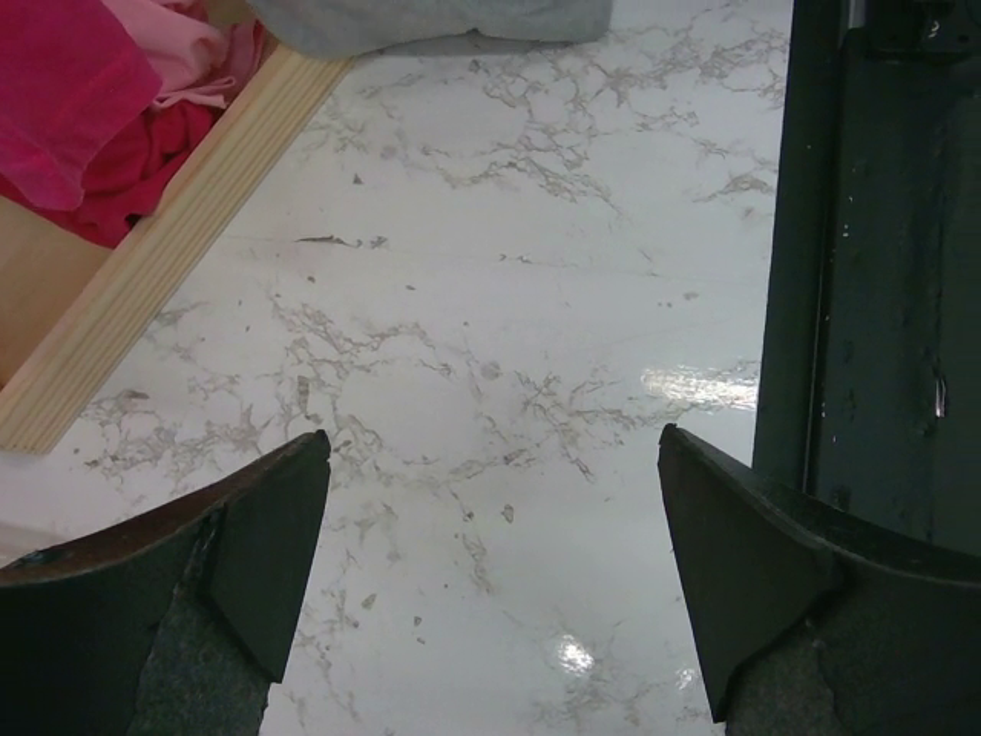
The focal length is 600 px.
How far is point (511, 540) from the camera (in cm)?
37.0
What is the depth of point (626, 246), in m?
0.40
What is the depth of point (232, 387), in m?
0.43
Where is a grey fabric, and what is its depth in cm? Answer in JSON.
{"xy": [325, 29], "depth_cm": 44.7}
